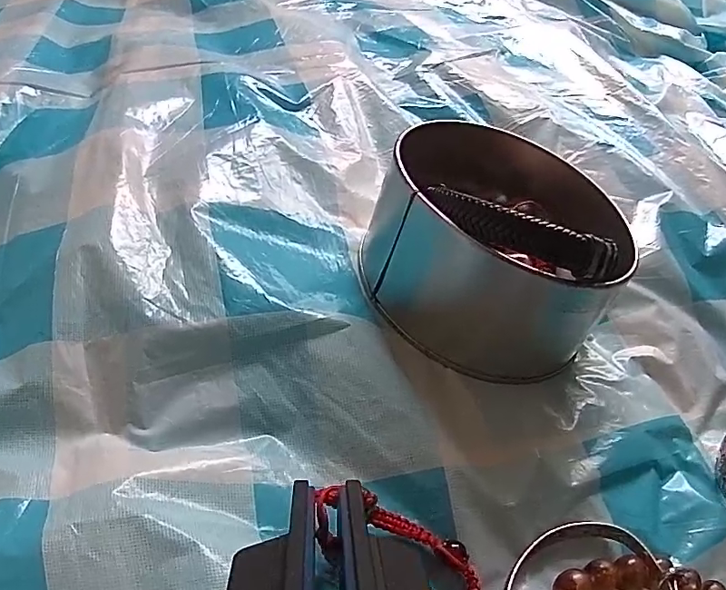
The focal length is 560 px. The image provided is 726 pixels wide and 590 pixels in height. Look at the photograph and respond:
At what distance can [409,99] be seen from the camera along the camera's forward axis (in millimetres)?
310

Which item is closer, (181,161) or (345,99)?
(181,161)

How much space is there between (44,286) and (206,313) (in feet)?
0.192

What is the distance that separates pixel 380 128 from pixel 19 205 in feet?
0.571

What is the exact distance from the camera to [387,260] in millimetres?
193

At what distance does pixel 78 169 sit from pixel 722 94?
61.3 cm

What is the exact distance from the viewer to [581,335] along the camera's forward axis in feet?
0.621

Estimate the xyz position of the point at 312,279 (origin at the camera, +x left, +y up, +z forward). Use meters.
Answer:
(0.017, 0.006, 0.191)

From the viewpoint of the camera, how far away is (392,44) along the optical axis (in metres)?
0.370

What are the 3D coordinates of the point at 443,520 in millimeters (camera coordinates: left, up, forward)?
(-23, -62, 147)

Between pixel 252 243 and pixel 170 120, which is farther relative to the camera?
pixel 170 120

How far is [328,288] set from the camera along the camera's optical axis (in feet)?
0.626

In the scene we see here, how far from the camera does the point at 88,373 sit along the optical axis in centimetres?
15.1

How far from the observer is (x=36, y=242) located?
7.02 inches

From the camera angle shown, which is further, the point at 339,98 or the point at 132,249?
the point at 339,98

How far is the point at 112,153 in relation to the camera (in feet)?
0.691

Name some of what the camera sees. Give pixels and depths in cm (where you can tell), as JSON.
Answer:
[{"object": "blue-and-white checked plastic sheet", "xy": [4, 275], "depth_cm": 17.1}, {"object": "red cord bracelet", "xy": [412, 527]}]

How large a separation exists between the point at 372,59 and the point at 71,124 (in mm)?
193
